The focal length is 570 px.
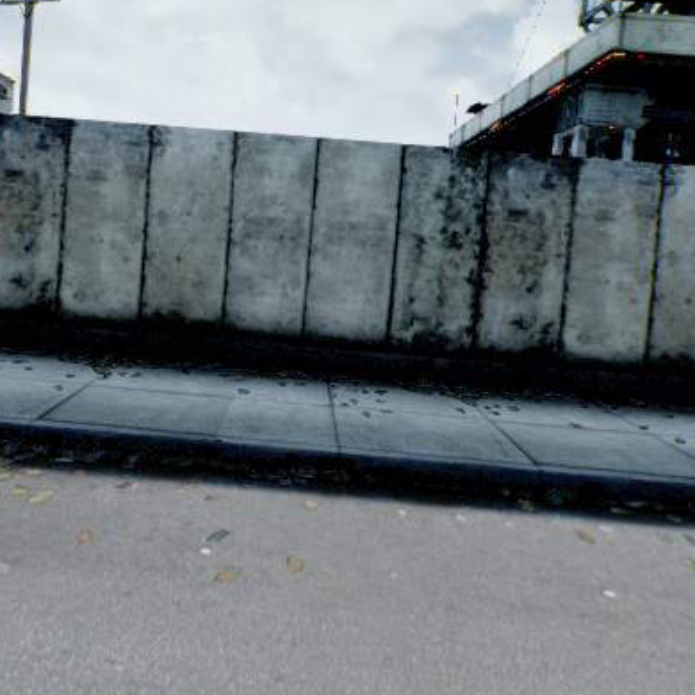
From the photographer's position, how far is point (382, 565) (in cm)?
415

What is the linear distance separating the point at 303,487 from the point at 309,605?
5.26 feet

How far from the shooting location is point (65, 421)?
215 inches

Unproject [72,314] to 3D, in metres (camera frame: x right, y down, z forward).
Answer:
(-4.06, -0.50, 8.02)

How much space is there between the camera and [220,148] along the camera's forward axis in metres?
7.74

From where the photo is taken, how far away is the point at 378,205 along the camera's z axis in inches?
318

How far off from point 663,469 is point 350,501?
3236mm

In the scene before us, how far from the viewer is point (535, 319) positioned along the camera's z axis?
8.57 m

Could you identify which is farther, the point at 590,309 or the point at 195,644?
the point at 590,309

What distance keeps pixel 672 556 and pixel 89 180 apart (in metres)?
7.81

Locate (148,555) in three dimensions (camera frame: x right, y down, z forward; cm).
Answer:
(-132, 133, 388)

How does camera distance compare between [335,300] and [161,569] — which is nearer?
[161,569]

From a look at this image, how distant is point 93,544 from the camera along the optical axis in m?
3.90

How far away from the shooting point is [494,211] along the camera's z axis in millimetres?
8223

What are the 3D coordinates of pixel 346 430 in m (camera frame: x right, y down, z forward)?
(-0.04, 0.81, 6.19)

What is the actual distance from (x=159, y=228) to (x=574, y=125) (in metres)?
10.2

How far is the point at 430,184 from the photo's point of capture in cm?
808

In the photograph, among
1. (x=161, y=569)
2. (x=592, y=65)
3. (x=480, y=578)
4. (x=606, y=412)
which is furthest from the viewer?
(x=592, y=65)

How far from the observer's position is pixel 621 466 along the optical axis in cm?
611

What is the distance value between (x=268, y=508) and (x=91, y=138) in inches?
235

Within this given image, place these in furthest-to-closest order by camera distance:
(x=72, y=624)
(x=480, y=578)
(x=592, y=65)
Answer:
(x=592, y=65), (x=480, y=578), (x=72, y=624)

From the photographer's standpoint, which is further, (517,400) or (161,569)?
(517,400)

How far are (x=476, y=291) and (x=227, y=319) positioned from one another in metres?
3.63
